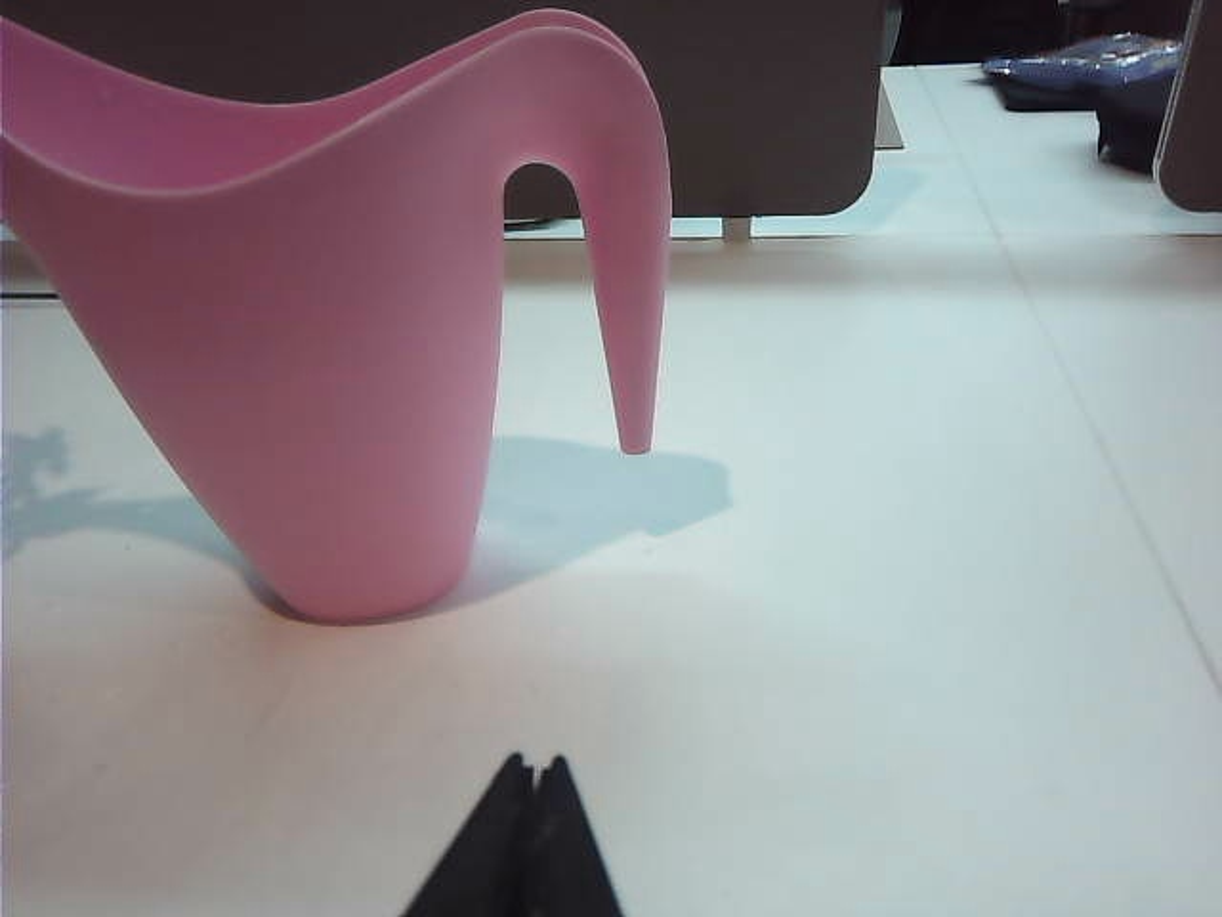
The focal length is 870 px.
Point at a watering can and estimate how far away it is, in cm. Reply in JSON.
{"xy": [327, 325], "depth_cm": 26.2}
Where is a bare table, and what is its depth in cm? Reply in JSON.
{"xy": [917, 633], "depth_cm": 33.2}
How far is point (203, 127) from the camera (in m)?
0.31
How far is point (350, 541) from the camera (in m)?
0.32
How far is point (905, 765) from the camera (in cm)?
28.4
